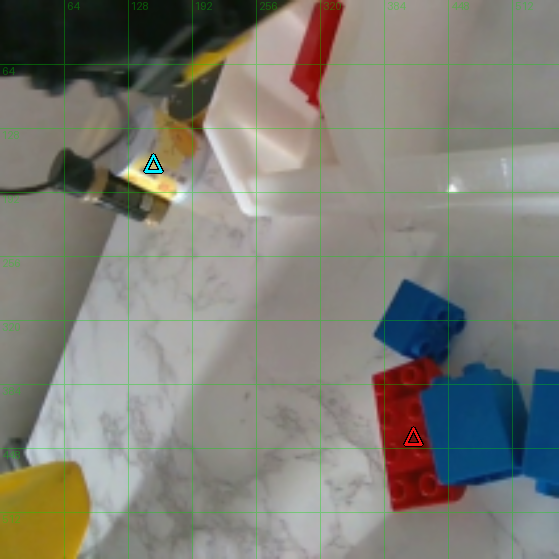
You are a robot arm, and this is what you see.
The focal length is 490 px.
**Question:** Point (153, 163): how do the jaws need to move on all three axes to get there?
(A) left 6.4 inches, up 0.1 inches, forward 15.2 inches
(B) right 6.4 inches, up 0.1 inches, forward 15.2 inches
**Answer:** (A) left 6.4 inches, up 0.1 inches, forward 15.2 inches

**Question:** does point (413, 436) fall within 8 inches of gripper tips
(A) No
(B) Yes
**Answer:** (B) Yes

